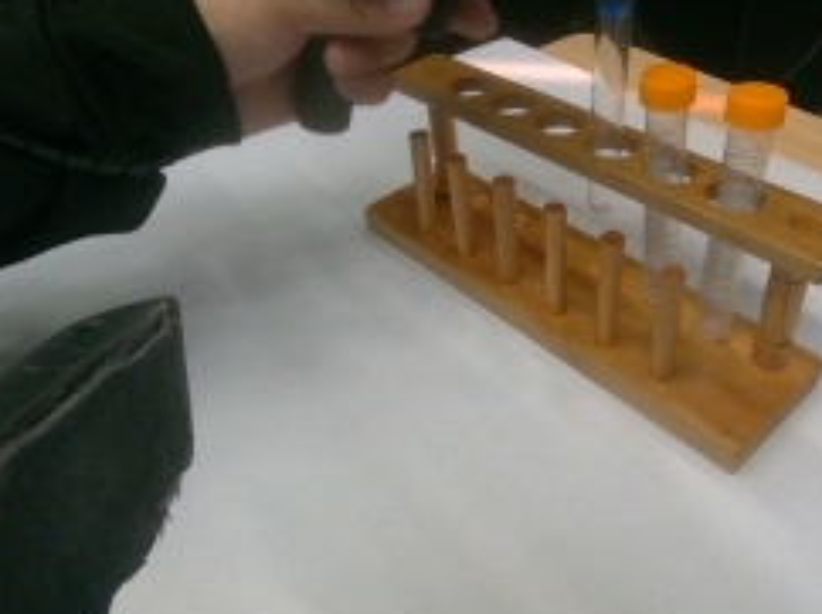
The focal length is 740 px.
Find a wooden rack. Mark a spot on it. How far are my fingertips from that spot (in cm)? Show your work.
Where the fingertips would meet: at (528, 340), depth ≈ 11.2 cm
Wooden rack: at (555, 276), depth ≈ 32.8 cm
Ahead = object depth − fingertip depth = 32.8 − 11.2 = 21.6 cm
Right of the fingertips ≈ 2.9 cm
Down from the fingertips ≈ -1.2 cm
Total distance = √(ahead² + right² + down²) = √(21.6² + 2.9² + (-1.2)²) = 21.8 cm
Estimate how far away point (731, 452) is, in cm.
28.1
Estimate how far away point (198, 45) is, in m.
0.273
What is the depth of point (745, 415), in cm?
29.1
